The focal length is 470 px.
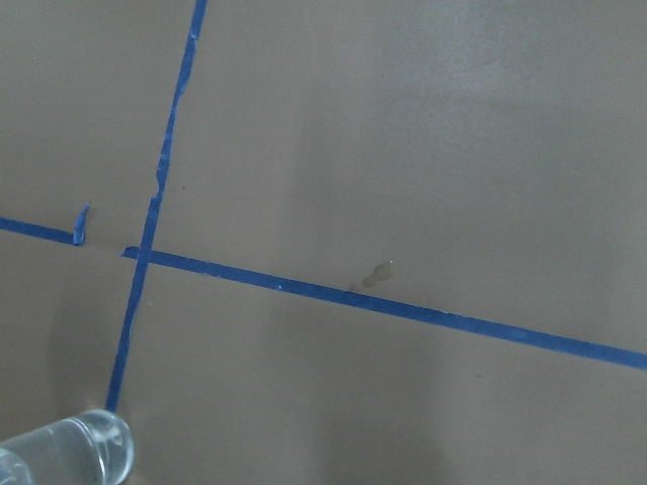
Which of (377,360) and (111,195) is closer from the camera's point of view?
(377,360)

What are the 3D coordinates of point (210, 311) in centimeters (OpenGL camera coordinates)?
(-8.6, -5.4, -35.4)

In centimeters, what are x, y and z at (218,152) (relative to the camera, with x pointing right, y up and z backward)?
(-8.2, 6.9, -36.2)

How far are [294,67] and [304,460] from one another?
290 mm

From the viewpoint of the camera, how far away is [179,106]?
1.219 ft

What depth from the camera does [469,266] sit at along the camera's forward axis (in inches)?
12.72

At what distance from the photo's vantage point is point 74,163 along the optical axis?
0.39m

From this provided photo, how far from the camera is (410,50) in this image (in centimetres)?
34.1

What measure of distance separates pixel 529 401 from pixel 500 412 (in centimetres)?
2.0

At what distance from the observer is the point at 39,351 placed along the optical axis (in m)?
0.38

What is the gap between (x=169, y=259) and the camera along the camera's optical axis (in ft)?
1.19

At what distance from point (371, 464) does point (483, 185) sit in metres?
0.21

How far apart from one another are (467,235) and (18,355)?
0.37 m

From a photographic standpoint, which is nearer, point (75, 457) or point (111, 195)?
point (75, 457)

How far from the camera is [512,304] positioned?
316mm

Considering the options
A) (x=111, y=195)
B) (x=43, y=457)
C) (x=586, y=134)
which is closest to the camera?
(x=43, y=457)

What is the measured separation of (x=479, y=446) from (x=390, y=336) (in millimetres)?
92

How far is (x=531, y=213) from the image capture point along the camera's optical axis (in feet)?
1.04

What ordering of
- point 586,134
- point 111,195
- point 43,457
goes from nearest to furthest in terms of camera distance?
point 43,457 → point 586,134 → point 111,195

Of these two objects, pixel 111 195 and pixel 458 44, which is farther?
pixel 111 195

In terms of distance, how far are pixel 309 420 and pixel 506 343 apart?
148 millimetres

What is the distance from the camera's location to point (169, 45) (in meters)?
0.38

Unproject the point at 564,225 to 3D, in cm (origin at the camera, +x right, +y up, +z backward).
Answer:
(16.1, 1.0, -31.4)
